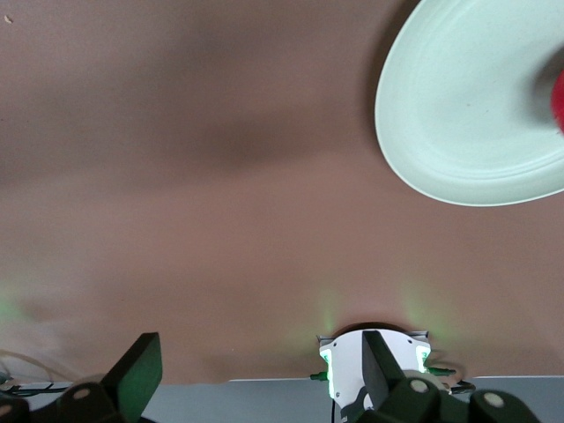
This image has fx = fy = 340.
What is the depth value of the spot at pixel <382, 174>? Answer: 13.3 in
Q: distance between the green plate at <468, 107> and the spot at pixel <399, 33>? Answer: 3.7 in
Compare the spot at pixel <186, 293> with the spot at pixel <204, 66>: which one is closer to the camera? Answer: the spot at pixel <204, 66>
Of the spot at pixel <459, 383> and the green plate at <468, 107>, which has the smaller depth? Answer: the green plate at <468, 107>
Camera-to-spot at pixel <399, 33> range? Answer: 9.0 in
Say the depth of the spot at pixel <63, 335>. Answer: 27.1 in
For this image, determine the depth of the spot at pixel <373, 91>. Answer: 11.0 in
